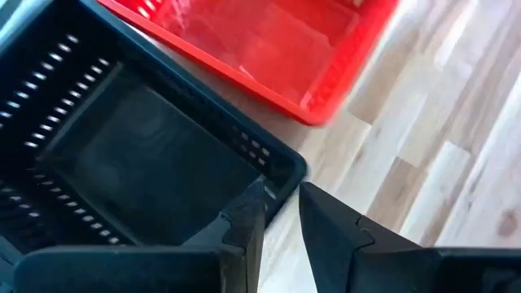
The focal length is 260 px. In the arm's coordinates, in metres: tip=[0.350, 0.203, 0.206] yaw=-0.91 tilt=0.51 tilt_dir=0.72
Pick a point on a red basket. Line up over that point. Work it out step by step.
Red basket: pixel (286, 45)
Where the gripper would land: (285, 194)
Error right in the image ≈ 0.005 m
Error up in the image ≈ 0.105 m
Image right, in the arm's axes = (cos(yaw), sin(yaw)) = (cos(-0.91), sin(-0.91)) = (0.614, -0.790)
Image up, in the arm's axes = (-sin(yaw), cos(yaw)) = (0.790, 0.614)
Move = error right * image right + error up * image up = 0.005 * (0.614, -0.790) + 0.105 * (0.790, 0.614) = (0.086, 0.061) m
New position = tip + move = (0.350, 0.203) + (0.086, 0.061) = (0.436, 0.264) m
Length of the move = sqrt(0.086^2 + 0.061^2) = 0.105 m
Lined up before the move (within 0.02 m)? 0.105 >= 0.02, so no
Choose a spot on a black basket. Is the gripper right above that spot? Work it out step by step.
Black basket: pixel (78, 59)
Where the gripper would land: (285, 194)
Error right in the image ≈ -0.123 m
Error up in the image ≈ 0.081 m
Image right, in the arm's axes = (cos(yaw), sin(yaw)) = (cos(-0.91), sin(-0.91)) = (0.614, -0.790)
Image up, in the arm's axes = (-sin(yaw), cos(yaw)) = (0.790, 0.614)
Move = error right * image right + error up * image up = -0.123 * (0.614, -0.790) + 0.081 * (0.790, 0.614) = (-0.012, 0.147) m
New position = tip + move = (0.350, 0.203) + (-0.012, 0.147) = (0.338, 0.350) m
Length of the move = sqrt((-0.012)^2 + 0.147^2) = 0.147 m
Lined up (within 0.02 m)? 0.147 >= 0.02, so no
